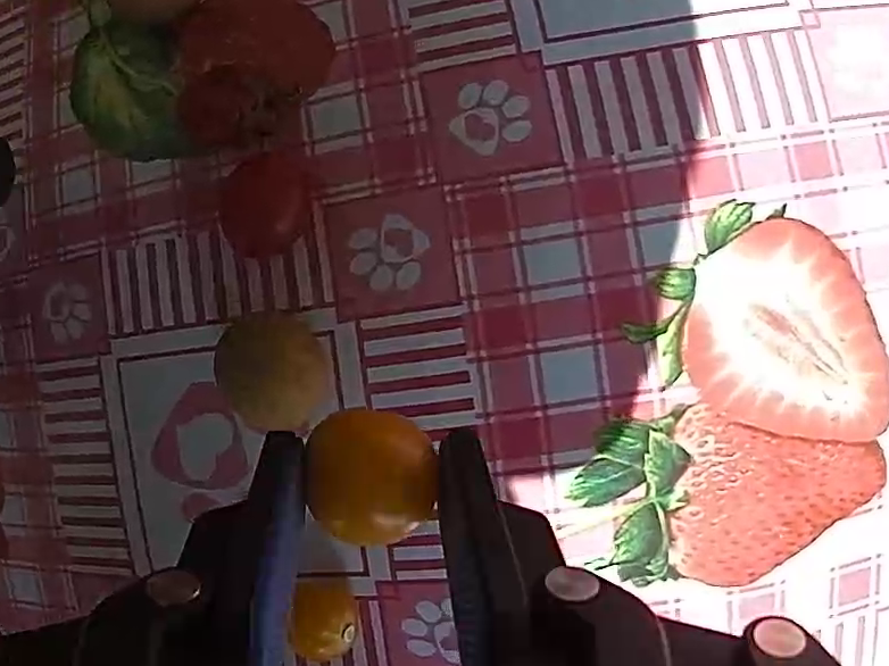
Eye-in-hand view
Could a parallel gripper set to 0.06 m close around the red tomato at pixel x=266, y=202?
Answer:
yes
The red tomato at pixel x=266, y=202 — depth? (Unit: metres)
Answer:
0.158 m
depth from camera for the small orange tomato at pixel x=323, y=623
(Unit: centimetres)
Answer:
14.9 cm
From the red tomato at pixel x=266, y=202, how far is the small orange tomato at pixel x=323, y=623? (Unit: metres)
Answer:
0.099 m
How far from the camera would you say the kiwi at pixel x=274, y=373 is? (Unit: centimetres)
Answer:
15.0 cm
